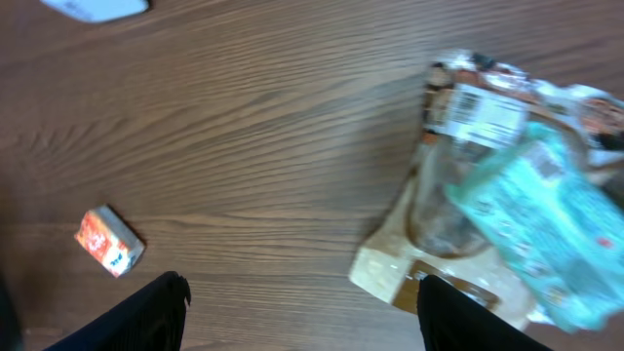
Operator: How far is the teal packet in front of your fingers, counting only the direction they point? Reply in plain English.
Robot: The axial distance from the jaws to the teal packet is 0.107 meters.
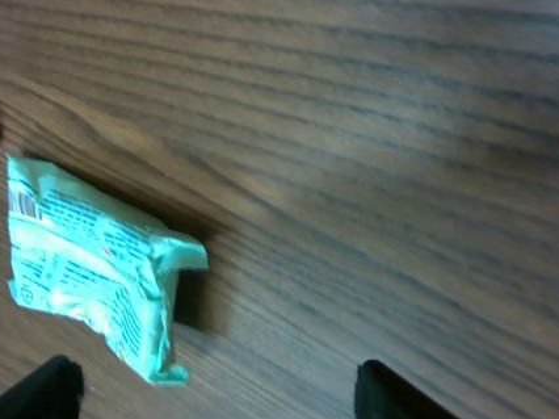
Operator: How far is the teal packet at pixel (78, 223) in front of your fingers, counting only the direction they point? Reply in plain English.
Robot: The axial distance from the jaws to the teal packet is 0.082 meters.
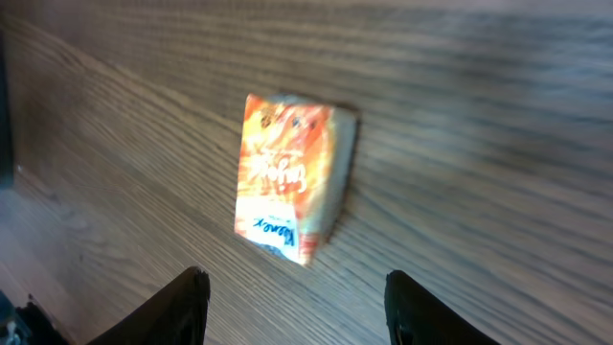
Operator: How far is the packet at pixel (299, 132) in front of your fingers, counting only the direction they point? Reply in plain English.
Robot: The axial distance from the jaws to the packet is 0.061 meters.
